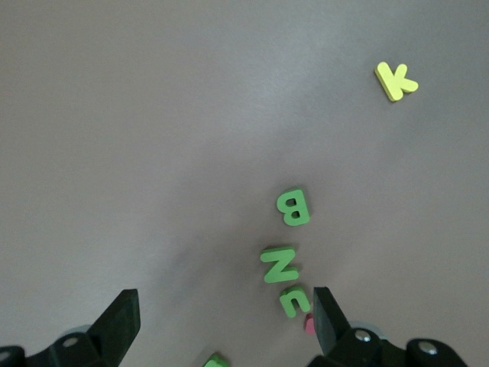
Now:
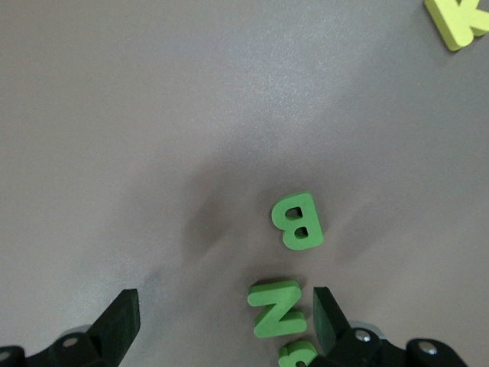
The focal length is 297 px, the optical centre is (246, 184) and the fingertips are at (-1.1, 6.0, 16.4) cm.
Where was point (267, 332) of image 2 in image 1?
[273, 279]
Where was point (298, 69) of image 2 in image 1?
[294, 109]
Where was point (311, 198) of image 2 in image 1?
[302, 193]
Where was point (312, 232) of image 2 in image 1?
[303, 215]
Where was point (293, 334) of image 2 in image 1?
[290, 281]
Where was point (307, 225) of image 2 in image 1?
[299, 210]
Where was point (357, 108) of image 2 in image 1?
[332, 136]
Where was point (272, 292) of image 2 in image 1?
[276, 253]
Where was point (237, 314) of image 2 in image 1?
[252, 268]
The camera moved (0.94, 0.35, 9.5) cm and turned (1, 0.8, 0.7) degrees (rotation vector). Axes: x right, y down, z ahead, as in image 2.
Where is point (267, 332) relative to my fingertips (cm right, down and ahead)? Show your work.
In image 1: (273, 279)
Lens distortion: small
With the camera's turn undone = (273, 279) rotated by (-1, -0.8, -0.7) degrees = (270, 284)
Disparity in y = 284 - 332 = -48 px
Pixels from centre = 284 - 184 = 100 px
Depth = (focal length × move down - pixels from centre × move ahead) / disparity = (297 × 0.35 - 100 × 9.5) / (-48) = (103.95 - 950) / (-48) = -846.05 / (-48) = 17.6 cm
Right of the camera = (x - centre x) × depth / focal length = (267 - 246) × 17.6 / 297 = 1.2 cm
Down from the camera = (y - centre y) × depth / focal length = (332 - 184) × 17.6 / 297 = 8.8 cm
Offset = (right, down, depth) - fingertips = (1.2, 8.8, 17.6) - (-1.1, 6.0, 16.4) = (2.3, 2.8, 1.2) cm
Would the fingertips close on that exact spot? no
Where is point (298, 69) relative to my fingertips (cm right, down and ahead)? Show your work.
In image 1: (294, 109)
Lens distortion: small
With the camera's turn undone = (294, 109) rotated by (-1, -0.8, -0.7) degrees = (289, 114)
Disparity in y = 114 - 69 = 45 px
Pixels from centre = 114 - 184 = -70 px
Depth = (focal length × move down - pixels from centre × move ahead) / disparity = (297 × 0.35 - (-70) × 9.5) / 45 = (103.95 - (-665)) / 45 = 768.95 / 45 = 17.1 cm
Right of the camera = (x - centre x) × depth / focal length = (298 - 246) × 17.1 / 297 = 3.0 cm
Down from the camera = (y - centre y) × depth / focal length = (69 - 184) × 17.1 / 297 = -6.6 cm
Offset = (right, down, depth) - fingertips = (3.0, -6.6, 17.1) - (-1.1, 6.0, 16.4) = (4.1, -12.6, 0.7) cm
Would the fingertips close on that exact spot? no
